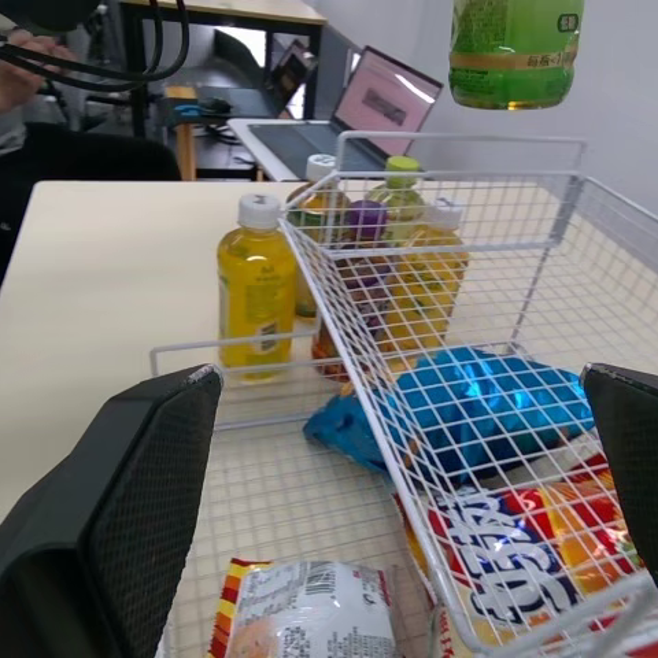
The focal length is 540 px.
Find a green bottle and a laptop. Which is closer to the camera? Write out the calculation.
Green bottle: pixel (516, 47), depth ≈ 23.7 cm
Laptop: pixel (387, 96), depth ≈ 120.0 cm
Comparison: 23.7 < 120.0
Answer: green bottle
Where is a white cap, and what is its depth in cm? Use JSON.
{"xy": [259, 209], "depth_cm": 36.3}
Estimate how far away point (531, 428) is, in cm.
30.6
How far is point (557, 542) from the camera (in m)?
0.25
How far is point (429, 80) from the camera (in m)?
1.11
